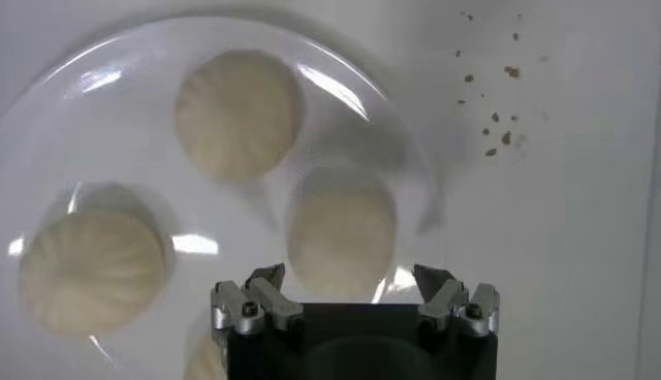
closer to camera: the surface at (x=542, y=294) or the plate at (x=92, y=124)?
The plate at (x=92, y=124) is closest.
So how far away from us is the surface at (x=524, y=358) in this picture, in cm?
Close to 30.1 centimeters.
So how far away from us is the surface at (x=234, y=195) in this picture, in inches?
It's roughly 9.9 inches from the lens.
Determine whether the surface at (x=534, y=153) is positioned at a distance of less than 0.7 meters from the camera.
yes
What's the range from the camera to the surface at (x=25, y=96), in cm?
Somewhere near 21.5 centimeters.
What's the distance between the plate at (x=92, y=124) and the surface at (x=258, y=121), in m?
~0.111 meters
